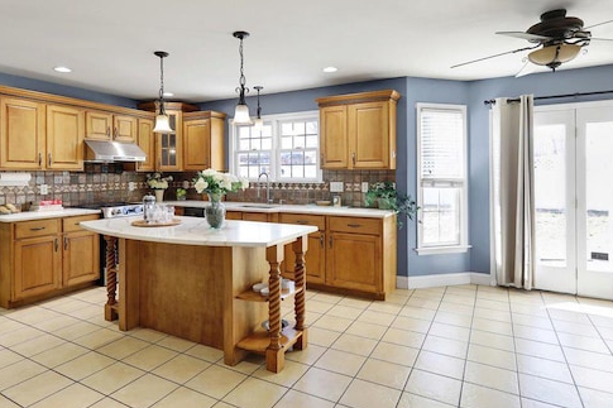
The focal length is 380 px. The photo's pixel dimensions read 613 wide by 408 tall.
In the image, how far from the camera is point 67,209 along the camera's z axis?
15.2ft

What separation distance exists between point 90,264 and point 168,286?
1.89 meters

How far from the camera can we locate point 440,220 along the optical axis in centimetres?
486

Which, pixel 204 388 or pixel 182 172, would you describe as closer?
pixel 204 388

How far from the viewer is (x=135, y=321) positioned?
3.44 metres

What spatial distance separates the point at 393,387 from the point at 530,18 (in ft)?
9.32

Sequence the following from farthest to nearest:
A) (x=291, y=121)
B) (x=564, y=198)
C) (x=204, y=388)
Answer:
(x=291, y=121)
(x=564, y=198)
(x=204, y=388)

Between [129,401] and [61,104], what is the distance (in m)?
3.66

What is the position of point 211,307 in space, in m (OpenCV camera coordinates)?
(-0.76, 0.83, 3.08)

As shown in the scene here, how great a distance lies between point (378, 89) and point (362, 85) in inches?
9.1

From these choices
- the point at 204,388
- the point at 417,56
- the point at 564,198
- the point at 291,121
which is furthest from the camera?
the point at 291,121

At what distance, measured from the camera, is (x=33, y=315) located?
371 cm

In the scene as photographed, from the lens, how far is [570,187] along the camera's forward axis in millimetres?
4470

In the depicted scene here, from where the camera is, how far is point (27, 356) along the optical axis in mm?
2848

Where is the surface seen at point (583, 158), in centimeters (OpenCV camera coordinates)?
(307, -52, 441)

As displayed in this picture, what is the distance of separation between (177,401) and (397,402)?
1338 millimetres

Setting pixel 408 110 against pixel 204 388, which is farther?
pixel 408 110

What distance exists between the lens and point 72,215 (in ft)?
13.9

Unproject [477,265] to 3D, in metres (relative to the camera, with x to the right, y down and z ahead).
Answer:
(2.12, 0.76, 4.94)

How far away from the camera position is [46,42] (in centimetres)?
318

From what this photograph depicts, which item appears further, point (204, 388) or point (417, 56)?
point (417, 56)

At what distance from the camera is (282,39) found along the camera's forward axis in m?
3.28

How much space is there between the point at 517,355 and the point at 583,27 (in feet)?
8.41
